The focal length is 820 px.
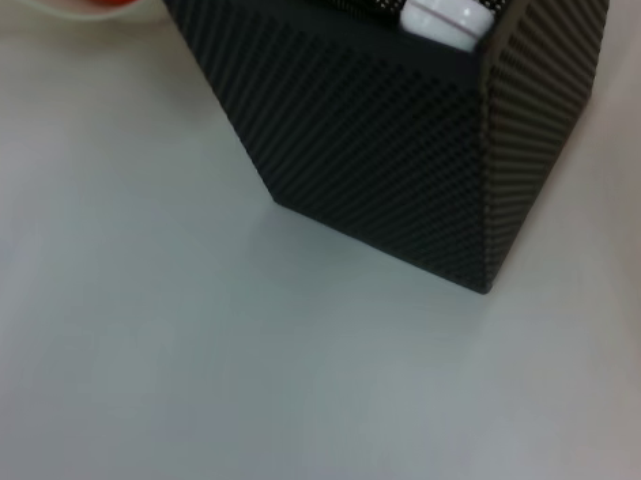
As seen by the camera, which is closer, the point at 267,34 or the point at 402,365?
the point at 267,34

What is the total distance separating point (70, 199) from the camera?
0.269m

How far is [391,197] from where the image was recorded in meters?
0.198

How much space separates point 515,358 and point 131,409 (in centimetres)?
10.8

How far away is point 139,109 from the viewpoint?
0.278 m

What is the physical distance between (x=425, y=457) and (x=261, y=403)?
47 mm

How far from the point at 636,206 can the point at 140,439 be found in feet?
0.498

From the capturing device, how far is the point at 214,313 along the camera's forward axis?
0.241 metres

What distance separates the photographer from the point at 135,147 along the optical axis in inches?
10.70

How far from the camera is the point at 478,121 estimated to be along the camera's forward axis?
145mm

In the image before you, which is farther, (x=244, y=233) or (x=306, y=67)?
(x=244, y=233)

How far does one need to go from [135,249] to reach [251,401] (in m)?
0.063

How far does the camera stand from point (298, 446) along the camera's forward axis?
0.719ft

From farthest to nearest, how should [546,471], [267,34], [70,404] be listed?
[70,404] > [546,471] > [267,34]

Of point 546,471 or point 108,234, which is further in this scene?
point 108,234

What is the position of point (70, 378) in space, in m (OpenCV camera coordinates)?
(-0.073, 0.041, 0.242)

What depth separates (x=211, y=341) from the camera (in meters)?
0.237

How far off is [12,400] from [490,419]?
0.452ft

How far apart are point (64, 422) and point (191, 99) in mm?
110

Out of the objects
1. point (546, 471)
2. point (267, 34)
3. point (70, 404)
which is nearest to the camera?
point (267, 34)

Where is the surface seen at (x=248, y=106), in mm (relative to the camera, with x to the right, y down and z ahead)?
(-17, -31, 195)

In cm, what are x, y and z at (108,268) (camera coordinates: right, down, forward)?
(-6.5, 0.9, 25.5)

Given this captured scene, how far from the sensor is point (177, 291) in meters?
0.246
